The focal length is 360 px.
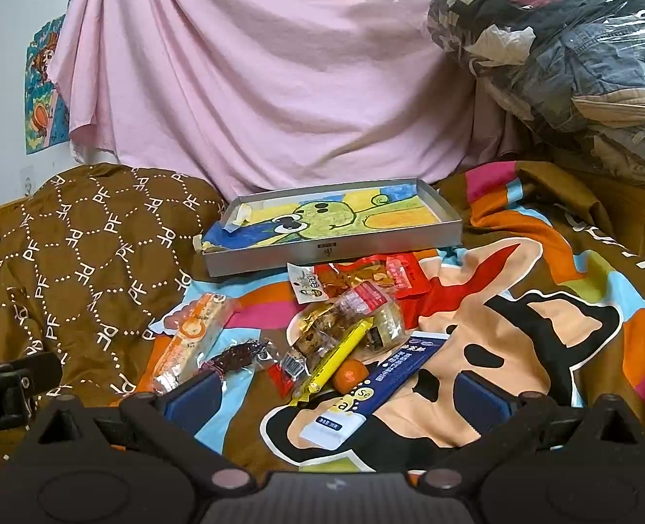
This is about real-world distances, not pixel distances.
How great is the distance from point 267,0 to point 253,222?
1.539 ft

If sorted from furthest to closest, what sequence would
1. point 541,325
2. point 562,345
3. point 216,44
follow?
point 216,44 > point 541,325 > point 562,345

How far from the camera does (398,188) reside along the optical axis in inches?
26.22

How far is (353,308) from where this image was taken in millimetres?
353

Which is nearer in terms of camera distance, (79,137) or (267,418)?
(267,418)

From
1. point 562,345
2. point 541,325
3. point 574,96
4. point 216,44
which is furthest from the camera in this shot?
point 216,44

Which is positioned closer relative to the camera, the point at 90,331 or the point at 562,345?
the point at 562,345

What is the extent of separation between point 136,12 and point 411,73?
600 mm

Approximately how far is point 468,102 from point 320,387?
25.49 inches

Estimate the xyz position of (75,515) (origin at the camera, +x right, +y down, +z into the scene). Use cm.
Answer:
(-3.9, 3.8, 3.6)

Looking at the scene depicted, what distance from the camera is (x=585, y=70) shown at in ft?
1.079

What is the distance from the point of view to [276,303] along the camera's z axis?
0.438 meters

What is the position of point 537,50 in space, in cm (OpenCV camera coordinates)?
(29.3, -30.4, 37.6)

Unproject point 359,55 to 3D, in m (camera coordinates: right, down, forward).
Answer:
(0.069, -0.416, 0.643)

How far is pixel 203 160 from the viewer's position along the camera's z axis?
25.96 inches

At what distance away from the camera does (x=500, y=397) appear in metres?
0.090

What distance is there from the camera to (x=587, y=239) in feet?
1.270

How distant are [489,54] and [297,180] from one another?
1.362ft

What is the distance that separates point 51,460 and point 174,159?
0.710 meters

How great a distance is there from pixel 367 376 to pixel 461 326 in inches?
4.35

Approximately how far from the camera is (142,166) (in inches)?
26.12

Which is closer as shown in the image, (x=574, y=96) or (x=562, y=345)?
(x=562, y=345)

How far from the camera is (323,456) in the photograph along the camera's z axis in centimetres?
23.7
